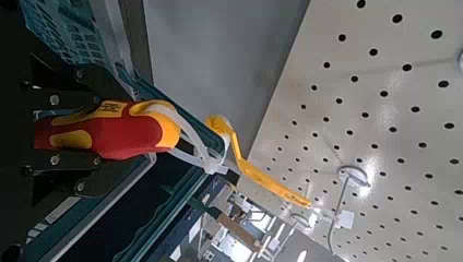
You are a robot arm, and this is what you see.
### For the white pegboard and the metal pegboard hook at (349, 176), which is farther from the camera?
That's the metal pegboard hook.

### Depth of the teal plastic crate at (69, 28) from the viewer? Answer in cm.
About 21.8 centimetres from the camera.

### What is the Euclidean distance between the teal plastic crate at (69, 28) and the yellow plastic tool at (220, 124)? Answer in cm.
Best guess: 16.8 centimetres.

